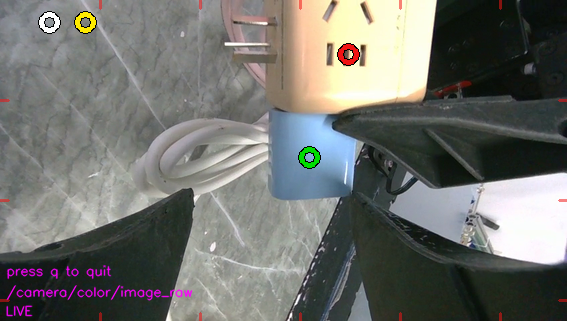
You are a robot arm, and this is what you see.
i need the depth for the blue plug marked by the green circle Around 12.8 cm
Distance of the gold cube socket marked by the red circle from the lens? Around 10.2 cm
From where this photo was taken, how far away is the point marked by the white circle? Around 16.3 cm
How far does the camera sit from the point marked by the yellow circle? Around 17.3 cm
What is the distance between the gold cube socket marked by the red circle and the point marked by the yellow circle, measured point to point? Around 16.7 cm
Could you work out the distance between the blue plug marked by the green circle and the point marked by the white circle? Around 16.8 cm
